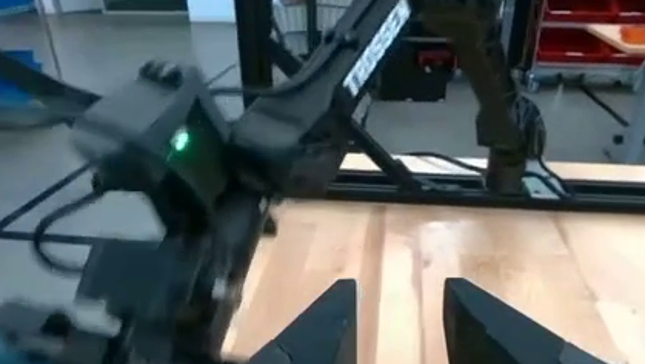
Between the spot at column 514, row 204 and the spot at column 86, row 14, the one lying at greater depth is the spot at column 86, row 14.
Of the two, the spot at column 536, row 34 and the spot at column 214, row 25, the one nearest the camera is the spot at column 536, row 34.
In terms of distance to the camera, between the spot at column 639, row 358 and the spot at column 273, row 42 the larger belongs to the spot at column 273, row 42.
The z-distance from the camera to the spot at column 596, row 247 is 60.6cm.
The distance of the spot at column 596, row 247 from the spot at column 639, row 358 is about 19.3cm.
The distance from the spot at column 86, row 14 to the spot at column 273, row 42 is 624.8cm.
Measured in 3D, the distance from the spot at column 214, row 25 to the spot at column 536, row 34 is 345.9cm.
